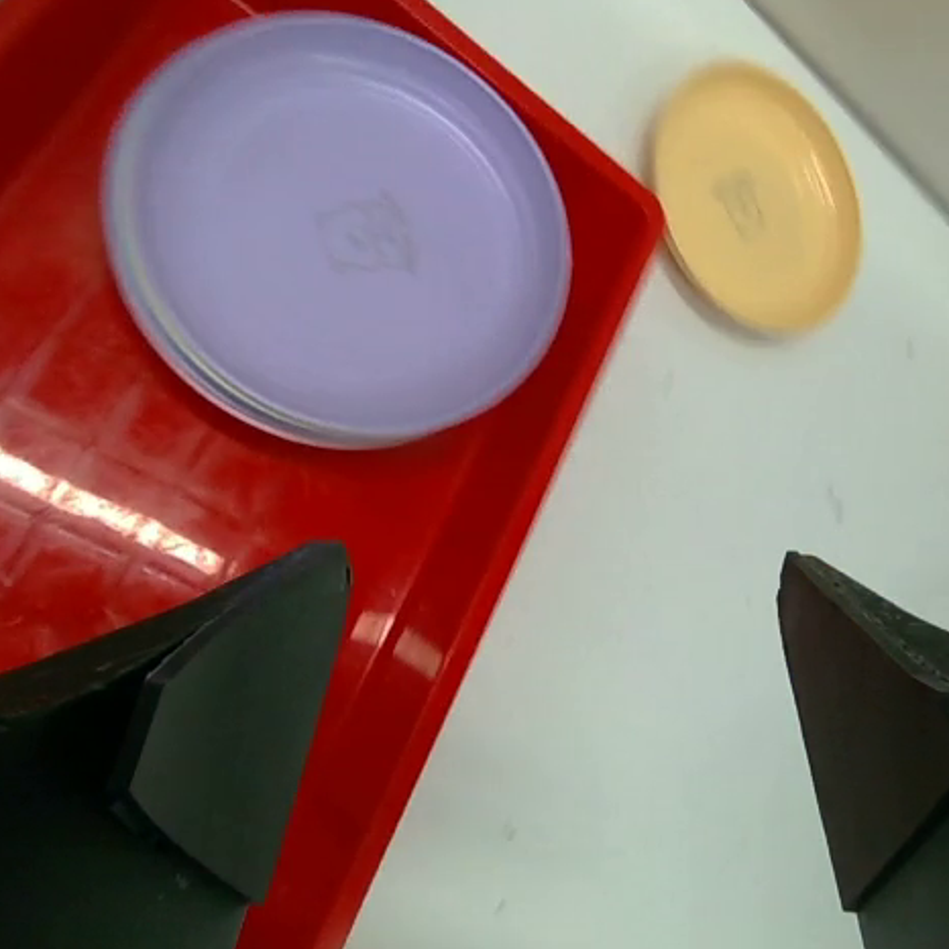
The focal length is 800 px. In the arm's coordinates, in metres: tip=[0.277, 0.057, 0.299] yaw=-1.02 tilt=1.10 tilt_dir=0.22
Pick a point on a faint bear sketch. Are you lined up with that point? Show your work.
Faint bear sketch: pixel (367, 237)
Going straight down, the gripper lands at: (262, 564)
Error right in the picture ≈ 0.031 m
Error up in the picture ≈ 0.159 m
Picture right, in the arm's axes = (cos(yaw), sin(yaw)) = (cos(-1.02), sin(-1.02)) = (0.523, -0.852)
Picture up, in the arm's axes = (-sin(yaw), cos(yaw)) = (0.852, 0.523)
Move = error right × picture right + error up × picture up = 0.031 × (0.523, -0.852) + 0.159 × (0.852, 0.523) = (0.152, 0.057) m
Goal = tip + move = (0.277, 0.057) + (0.152, 0.057) = (0.429, 0.114) m
Length of the move = √(0.152² + 0.057²) = 0.162 m
Lined up (within 0.02 m)? 0.162 ≥ 0.02, so no
